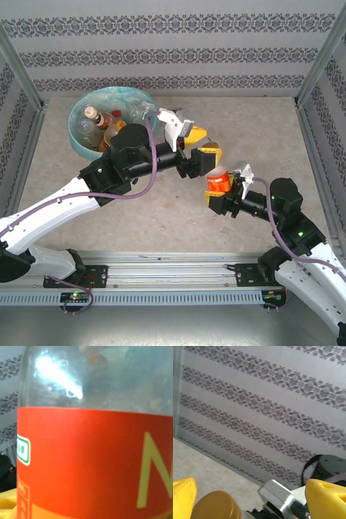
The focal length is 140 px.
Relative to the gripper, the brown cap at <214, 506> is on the left.
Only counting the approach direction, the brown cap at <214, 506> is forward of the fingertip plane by 7 millimeters.
